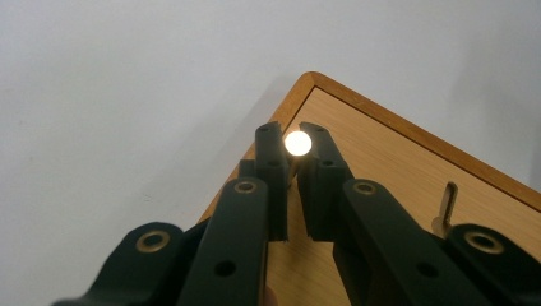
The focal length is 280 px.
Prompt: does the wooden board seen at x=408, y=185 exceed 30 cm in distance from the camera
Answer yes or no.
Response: No

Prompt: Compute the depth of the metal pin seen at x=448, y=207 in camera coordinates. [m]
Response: About 0.125 m

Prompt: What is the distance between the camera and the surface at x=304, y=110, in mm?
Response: About 135 mm

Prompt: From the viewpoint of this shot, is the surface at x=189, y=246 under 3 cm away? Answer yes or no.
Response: No

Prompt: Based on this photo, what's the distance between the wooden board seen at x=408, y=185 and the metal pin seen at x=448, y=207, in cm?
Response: About 1.9 cm

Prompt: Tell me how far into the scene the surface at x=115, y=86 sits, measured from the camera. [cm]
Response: About 13.8 cm

